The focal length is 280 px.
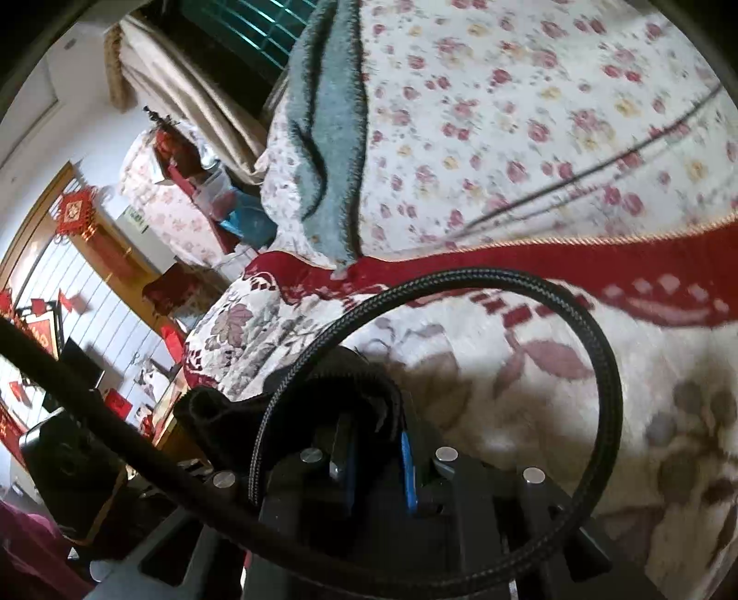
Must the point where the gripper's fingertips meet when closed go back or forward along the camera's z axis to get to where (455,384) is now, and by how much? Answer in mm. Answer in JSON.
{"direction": "forward", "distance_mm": 75}

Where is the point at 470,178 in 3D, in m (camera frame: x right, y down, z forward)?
(0.130, -0.197, 0.323)

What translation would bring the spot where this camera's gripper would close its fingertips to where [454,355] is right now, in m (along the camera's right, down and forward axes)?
(0.067, -0.014, 0.098)

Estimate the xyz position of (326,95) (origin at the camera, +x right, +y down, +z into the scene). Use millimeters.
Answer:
(-90, -467, 425)

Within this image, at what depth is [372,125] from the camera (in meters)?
0.423

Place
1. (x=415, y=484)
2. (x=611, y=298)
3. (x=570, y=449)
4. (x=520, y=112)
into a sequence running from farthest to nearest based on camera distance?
1. (x=520, y=112)
2. (x=611, y=298)
3. (x=570, y=449)
4. (x=415, y=484)

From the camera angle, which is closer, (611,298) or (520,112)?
(611,298)

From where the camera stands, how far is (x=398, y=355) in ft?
0.882

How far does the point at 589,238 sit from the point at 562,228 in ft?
0.117

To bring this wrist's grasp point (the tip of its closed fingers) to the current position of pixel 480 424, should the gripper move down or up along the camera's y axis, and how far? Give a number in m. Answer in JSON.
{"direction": "down", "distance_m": 0.025}

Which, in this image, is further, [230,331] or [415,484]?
[230,331]

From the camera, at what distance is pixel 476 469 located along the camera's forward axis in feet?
0.226

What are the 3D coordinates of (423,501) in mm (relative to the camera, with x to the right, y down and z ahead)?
(13, 45, 63)

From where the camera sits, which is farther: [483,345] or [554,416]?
[483,345]

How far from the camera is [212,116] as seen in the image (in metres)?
0.806

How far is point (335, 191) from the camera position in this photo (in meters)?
0.545

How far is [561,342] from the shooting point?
6.75 inches

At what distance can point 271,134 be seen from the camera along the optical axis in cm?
68.4

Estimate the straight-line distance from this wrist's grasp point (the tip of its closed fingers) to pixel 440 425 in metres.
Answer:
0.075

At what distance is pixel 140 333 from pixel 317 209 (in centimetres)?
195.1

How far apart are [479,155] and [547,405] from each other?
310 mm

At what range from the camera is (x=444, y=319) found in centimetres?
26.9

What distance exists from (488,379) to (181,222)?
1.894 m

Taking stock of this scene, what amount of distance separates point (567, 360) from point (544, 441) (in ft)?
0.198

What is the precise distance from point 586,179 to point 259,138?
121.1 centimetres

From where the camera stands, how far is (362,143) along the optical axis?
1.495 ft

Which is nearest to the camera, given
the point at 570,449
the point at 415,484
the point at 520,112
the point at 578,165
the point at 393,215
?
the point at 415,484
